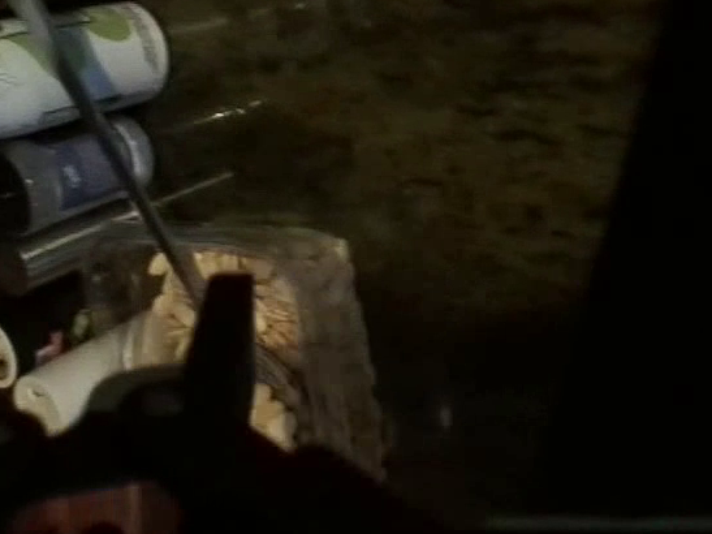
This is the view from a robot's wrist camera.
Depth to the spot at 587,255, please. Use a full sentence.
Measured from the camera, the spot at 587,255 is 39.3 cm away.
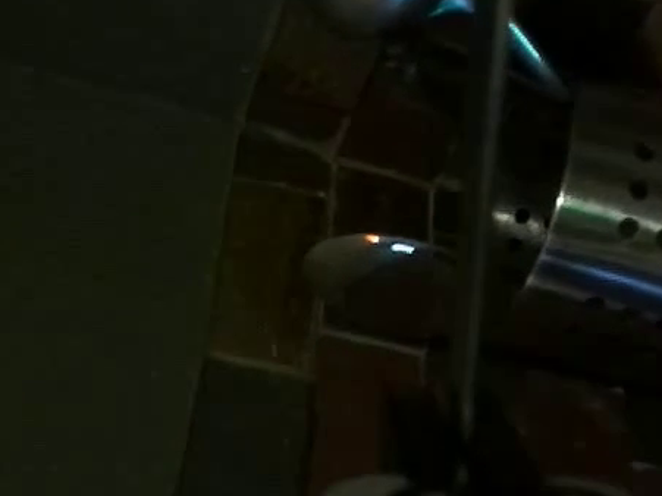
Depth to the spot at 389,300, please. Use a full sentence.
Measured from the camera, the spot at 389,300 is 45.2 cm away.
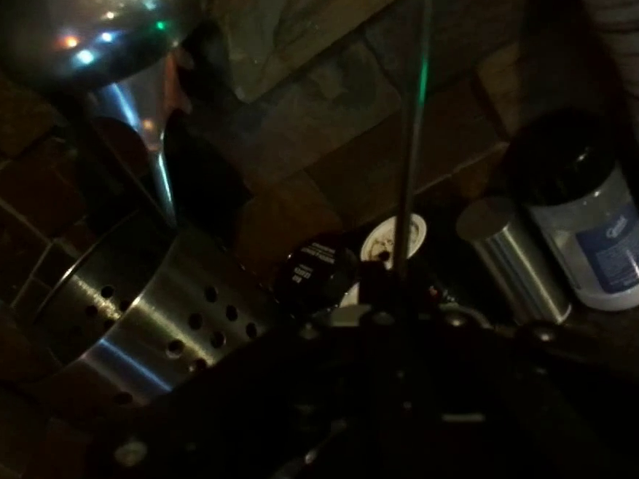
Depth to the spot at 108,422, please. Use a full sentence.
Measured from the camera, the spot at 108,422 is 24.8 cm away.
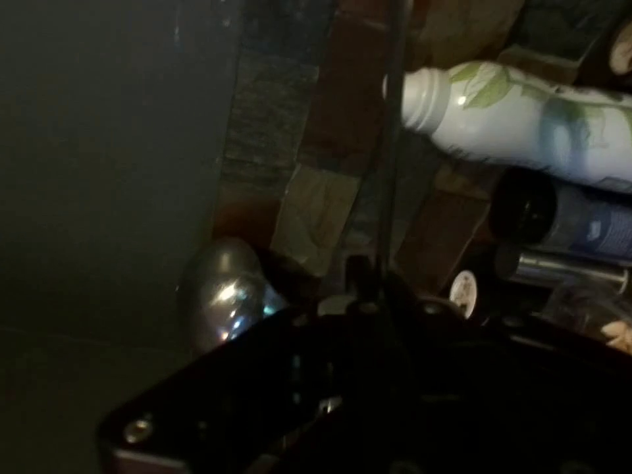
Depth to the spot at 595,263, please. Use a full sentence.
Measured from the camera, the spot at 595,263 is 34.7 cm away.
